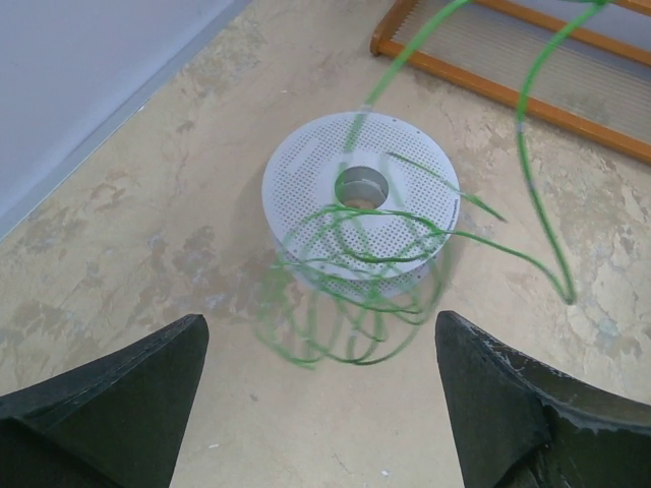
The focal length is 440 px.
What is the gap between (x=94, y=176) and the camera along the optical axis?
527mm

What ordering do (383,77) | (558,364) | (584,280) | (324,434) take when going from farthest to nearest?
(383,77) → (584,280) → (558,364) → (324,434)

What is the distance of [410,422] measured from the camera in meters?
0.406

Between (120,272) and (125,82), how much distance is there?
27.1 centimetres

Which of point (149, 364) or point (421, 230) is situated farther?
point (421, 230)

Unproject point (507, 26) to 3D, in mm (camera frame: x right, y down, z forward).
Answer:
(270, -323, 638)

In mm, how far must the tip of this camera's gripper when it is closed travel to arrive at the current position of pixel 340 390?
294

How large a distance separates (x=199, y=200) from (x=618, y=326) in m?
0.480

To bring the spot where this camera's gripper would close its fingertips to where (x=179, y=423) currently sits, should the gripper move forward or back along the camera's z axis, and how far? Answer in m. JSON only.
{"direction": "back", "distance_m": 0.026}

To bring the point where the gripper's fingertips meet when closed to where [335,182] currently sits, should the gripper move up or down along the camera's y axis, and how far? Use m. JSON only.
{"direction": "up", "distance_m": 0.089}

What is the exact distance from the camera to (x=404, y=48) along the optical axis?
0.597 m

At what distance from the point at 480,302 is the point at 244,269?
254 mm

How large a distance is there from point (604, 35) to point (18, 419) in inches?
30.66

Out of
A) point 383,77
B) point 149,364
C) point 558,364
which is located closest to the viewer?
point 149,364

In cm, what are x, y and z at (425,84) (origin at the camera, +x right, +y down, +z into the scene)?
(13.7, -21.8, 59.4)

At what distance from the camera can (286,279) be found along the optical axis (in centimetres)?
47.0

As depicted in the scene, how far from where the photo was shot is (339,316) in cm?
45.1

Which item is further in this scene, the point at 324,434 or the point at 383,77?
the point at 383,77

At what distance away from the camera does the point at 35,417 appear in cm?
6.6

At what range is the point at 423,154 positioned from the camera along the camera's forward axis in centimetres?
46.0

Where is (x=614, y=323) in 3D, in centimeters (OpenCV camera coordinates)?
(30.6, 8.5, 44.6)

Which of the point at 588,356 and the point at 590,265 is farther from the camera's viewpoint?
the point at 590,265

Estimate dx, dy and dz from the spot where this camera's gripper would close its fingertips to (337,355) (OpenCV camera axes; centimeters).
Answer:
(1.3, 8.4, 28.6)

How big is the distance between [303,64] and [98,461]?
0.602m

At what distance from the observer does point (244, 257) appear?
0.481 m

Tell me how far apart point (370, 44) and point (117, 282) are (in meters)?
0.462

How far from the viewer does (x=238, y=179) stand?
525 millimetres
